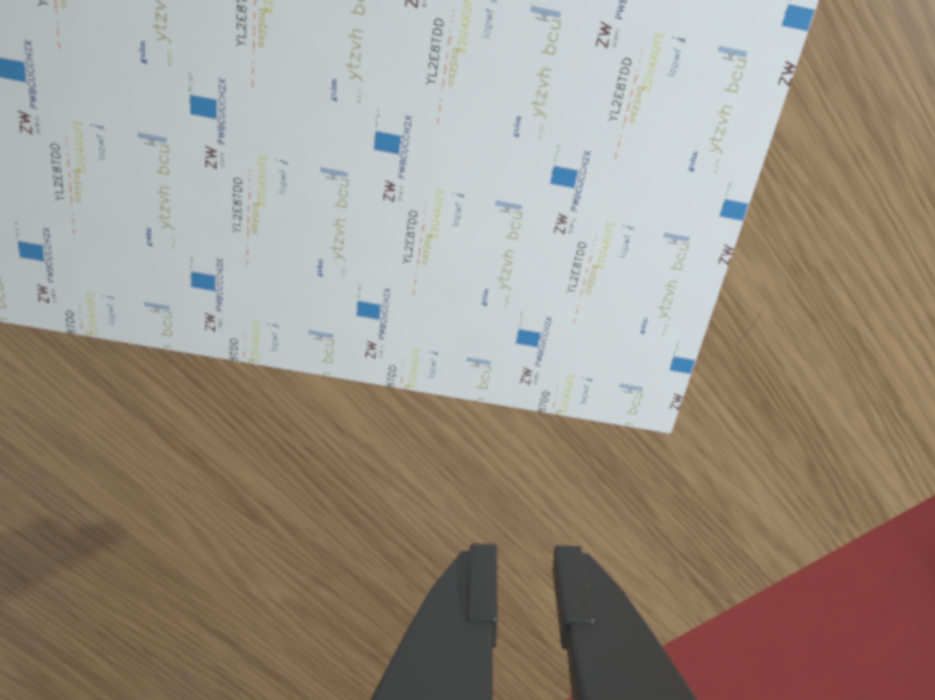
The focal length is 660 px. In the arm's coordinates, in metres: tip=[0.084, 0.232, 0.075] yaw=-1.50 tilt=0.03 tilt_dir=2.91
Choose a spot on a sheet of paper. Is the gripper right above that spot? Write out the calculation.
Sheet of paper: pixel (337, 180)
Spot straight below the gripper: (515, 360)
Gap right in the image ≈ -0.064 m
Gap up in the image ≈ 0.065 m
Image right, in the arm's axes = (cos(yaw), sin(yaw)) = (cos(-1.50), sin(-1.50)) = (0.071, -0.997)
Image up, in the arm's axes = (-sin(yaw), cos(yaw)) = (0.997, 0.071)
Move = gap right * image right + gap up * image up = -0.064 * (0.071, -0.997) + 0.065 * (0.997, 0.071) = (0.060, 0.068) m
Goal = tip + move = (0.084, 0.232) + (0.060, 0.068) = (0.144, 0.300) m
Distance to move = sqrt(0.060^2 + 0.068^2) = 0.091 m
Lined up (within 0.02 m)? 0.091 >= 0.02, so no
